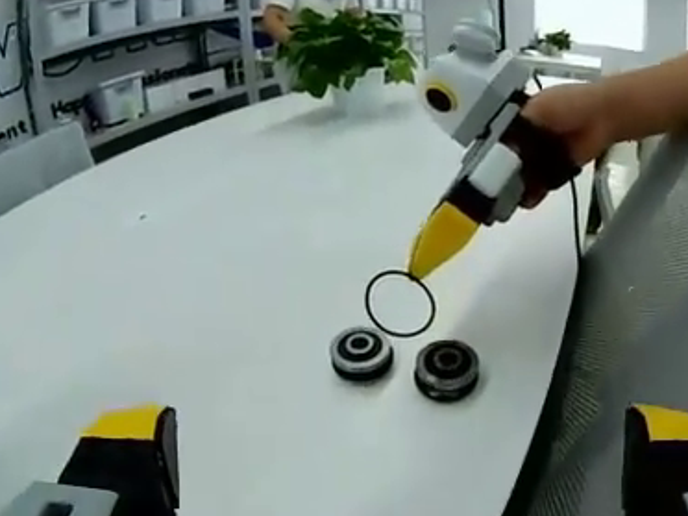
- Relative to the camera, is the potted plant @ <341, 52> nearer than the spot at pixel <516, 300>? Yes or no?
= no
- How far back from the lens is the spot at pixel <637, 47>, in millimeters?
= 3588
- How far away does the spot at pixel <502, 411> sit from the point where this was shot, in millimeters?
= 223
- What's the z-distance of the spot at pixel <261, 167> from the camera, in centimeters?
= 71.0
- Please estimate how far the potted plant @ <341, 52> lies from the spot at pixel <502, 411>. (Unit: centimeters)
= 89.1
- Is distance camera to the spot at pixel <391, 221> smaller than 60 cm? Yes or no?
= yes
